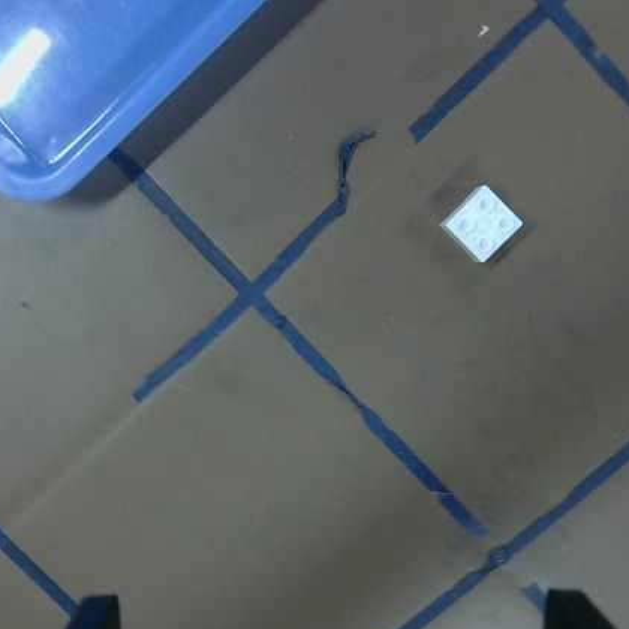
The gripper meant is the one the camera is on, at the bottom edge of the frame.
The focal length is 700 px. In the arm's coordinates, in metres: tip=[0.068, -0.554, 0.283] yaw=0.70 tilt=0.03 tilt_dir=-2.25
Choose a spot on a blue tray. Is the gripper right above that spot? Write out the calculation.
Blue tray: pixel (36, 84)
Where the gripper would land: (310, 396)
Error right in the image ~ -0.161 m
Error up in the image ~ 0.194 m
Image right, in the arm's axes = (cos(yaw), sin(yaw)) = (cos(0.70), sin(0.70)) = (0.765, 0.644)
Image up, in the arm's axes = (-sin(yaw), cos(yaw)) = (-0.644, 0.765)
Move = error right * image right + error up * image up = -0.161 * (0.765, 0.644) + 0.194 * (-0.644, 0.765) = (-0.248, 0.045) m
Goal = tip + move = (0.068, -0.554) + (-0.248, 0.045) = (-0.180, -0.509) m
Distance to move = sqrt((-0.248)**2 + 0.045**2) = 0.252 m
Lined up (within 0.02 m)? 0.252 >= 0.02, so no
